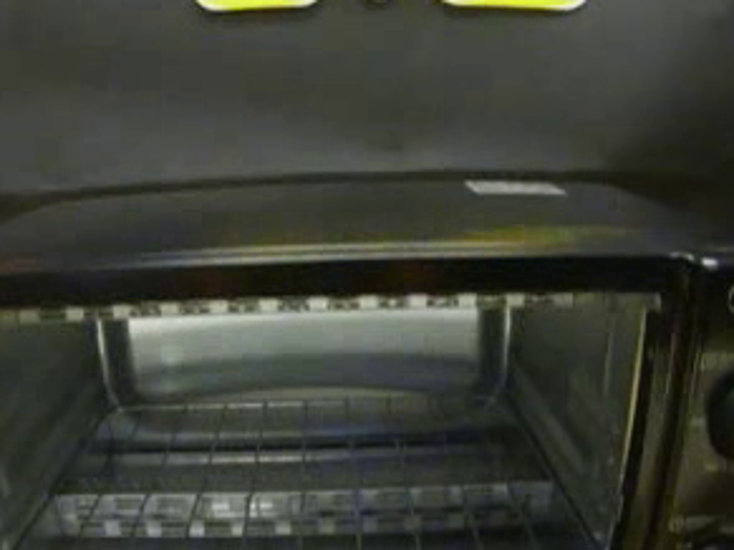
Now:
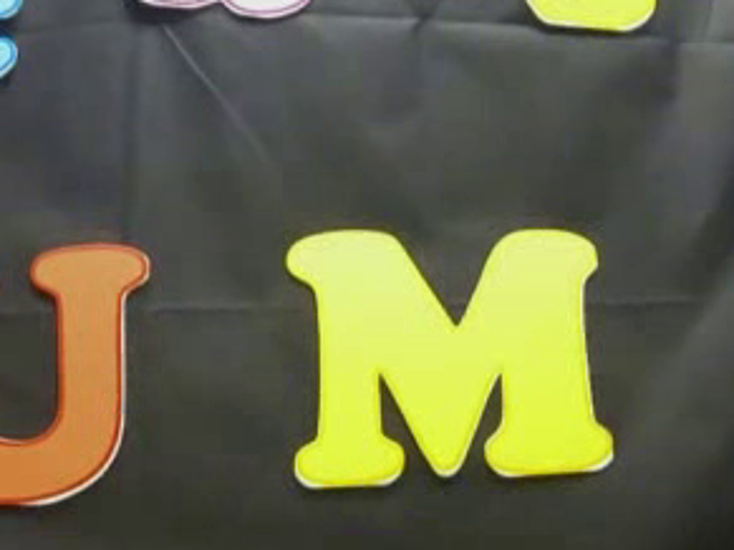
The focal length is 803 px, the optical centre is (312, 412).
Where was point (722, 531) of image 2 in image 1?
[729, 105]
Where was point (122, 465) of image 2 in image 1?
out of view
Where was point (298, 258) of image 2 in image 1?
out of view
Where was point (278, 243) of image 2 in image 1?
out of view
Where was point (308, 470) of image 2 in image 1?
out of view
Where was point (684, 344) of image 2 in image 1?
out of view
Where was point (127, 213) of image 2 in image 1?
out of view
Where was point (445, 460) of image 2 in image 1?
out of view
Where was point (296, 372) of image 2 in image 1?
out of view
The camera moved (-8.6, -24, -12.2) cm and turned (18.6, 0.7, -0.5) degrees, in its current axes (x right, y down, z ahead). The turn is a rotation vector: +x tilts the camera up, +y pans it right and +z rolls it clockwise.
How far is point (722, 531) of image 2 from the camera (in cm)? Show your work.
In image 1: (729, 105)
Lens distortion: too large to triangulate
Depth by eye ≈ 79.1 cm
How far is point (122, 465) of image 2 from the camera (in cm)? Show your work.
In image 1: out of view, so can't triangulate
Depth by eye ≈ 76.7 cm
